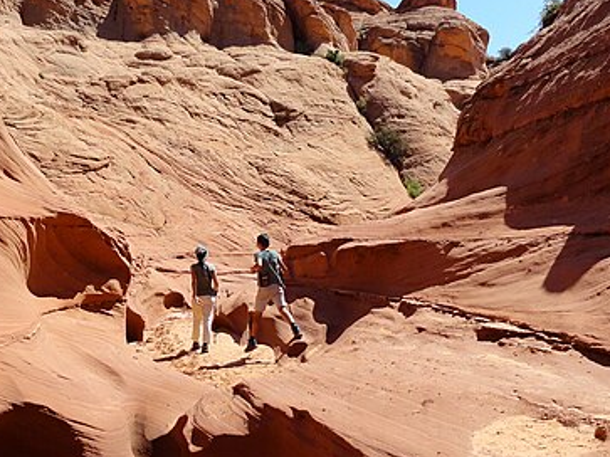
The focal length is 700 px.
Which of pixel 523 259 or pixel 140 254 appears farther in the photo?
pixel 140 254

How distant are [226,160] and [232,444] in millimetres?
15011

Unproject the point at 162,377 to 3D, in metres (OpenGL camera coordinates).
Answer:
(-1.33, -1.38, -6.27)

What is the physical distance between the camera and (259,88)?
22.5 meters

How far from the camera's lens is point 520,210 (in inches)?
268

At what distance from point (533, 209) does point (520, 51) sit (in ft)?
9.39

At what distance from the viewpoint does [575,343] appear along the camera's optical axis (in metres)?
4.62

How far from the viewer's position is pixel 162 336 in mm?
9844

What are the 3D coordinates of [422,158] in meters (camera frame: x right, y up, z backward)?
(3.62, 2.14, -23.17)

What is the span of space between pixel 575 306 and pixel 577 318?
0.60ft

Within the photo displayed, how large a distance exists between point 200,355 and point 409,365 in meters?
3.99

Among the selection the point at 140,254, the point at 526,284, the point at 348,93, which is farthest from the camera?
the point at 348,93

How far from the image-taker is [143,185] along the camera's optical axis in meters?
16.4

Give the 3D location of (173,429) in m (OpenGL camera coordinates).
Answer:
(-1.06, -1.62, -5.43)

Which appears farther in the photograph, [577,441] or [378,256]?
[378,256]

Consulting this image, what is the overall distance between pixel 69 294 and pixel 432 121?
1904cm

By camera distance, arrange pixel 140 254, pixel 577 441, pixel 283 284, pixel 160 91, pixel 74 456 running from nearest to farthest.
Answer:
pixel 577 441, pixel 74 456, pixel 283 284, pixel 140 254, pixel 160 91

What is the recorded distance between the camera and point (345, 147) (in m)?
22.3

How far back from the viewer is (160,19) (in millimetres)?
23593

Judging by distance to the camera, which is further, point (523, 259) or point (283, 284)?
point (283, 284)

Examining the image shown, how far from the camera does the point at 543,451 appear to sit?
11.0ft

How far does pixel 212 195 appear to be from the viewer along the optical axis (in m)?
18.2

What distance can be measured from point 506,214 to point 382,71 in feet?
64.6
